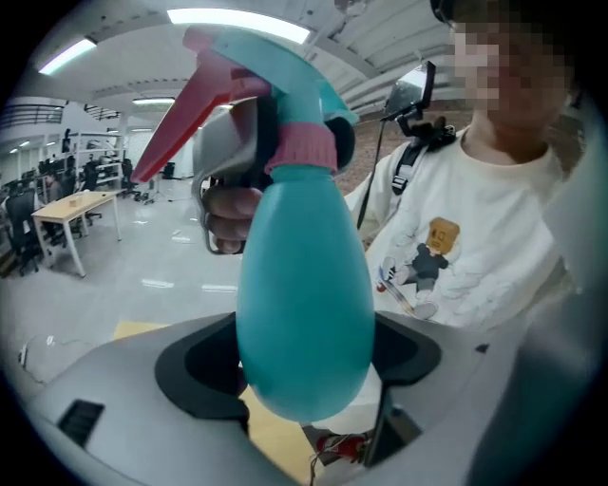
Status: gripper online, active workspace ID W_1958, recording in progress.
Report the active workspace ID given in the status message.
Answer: The active workspace ID is W_1958.
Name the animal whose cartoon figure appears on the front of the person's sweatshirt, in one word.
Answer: Bear
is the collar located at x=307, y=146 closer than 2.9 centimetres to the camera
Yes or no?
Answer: No.
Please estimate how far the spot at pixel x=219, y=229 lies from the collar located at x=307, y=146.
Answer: About 9.0 centimetres.
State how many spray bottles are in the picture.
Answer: There is one spray bottle.
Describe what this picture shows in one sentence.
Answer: A fisheye view of a bright office shows a teal spray bottle with a pink trigger held up close to the camera, with a person in a cream sweatshirt standing beside it.
